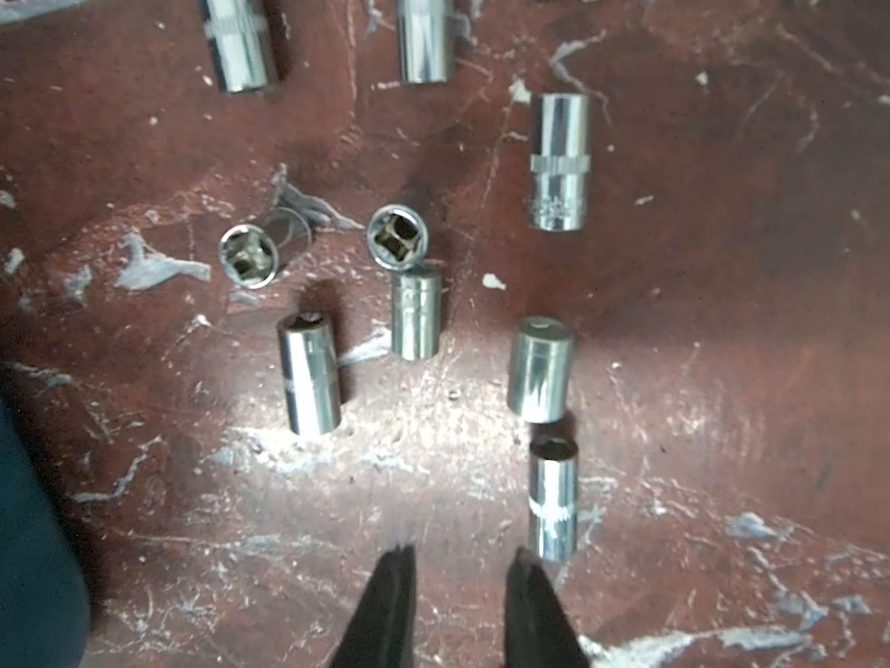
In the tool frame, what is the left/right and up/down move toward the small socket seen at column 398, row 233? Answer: It needs 1.2 cm left and 4.2 cm up.
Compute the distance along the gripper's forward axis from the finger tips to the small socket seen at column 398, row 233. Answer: 4.1 cm in the pointing direction.
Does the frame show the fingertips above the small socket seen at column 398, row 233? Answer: No.
